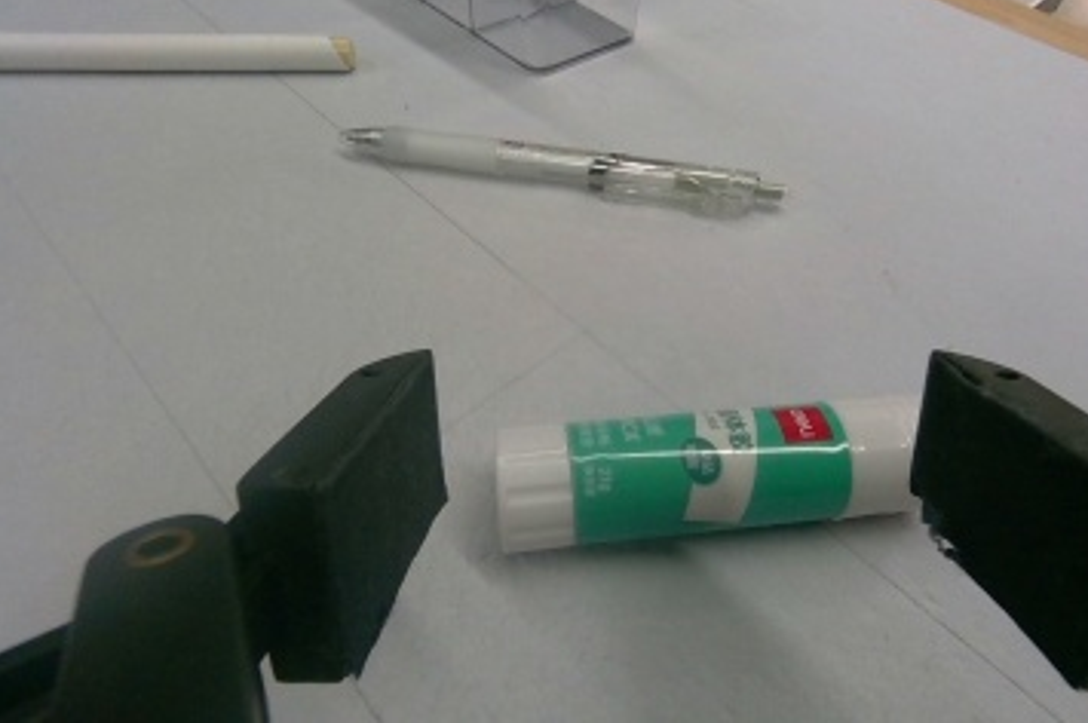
Operator: For the white tube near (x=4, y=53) to be deleted by the crop, which half of the frame should be trimmed off, right or left?
Robot: Left.
Operator: Suppose a camera move to centre the white tube is too large. Which side of centre will the white tube end up on, right or left?
Robot: Right.
